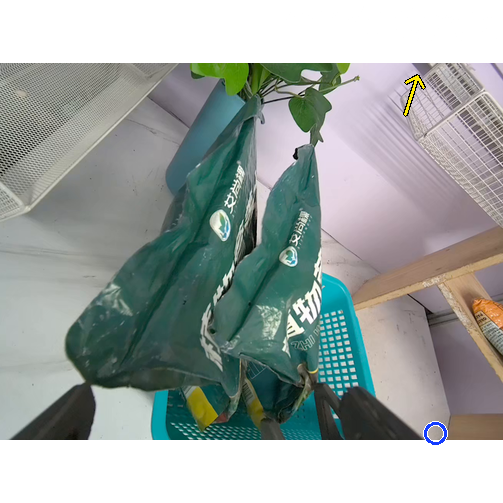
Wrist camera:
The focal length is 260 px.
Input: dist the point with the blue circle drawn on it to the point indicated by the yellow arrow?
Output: 749 mm.
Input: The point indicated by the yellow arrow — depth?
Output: 496 mm.
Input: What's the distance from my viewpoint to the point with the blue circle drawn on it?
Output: 683 mm.
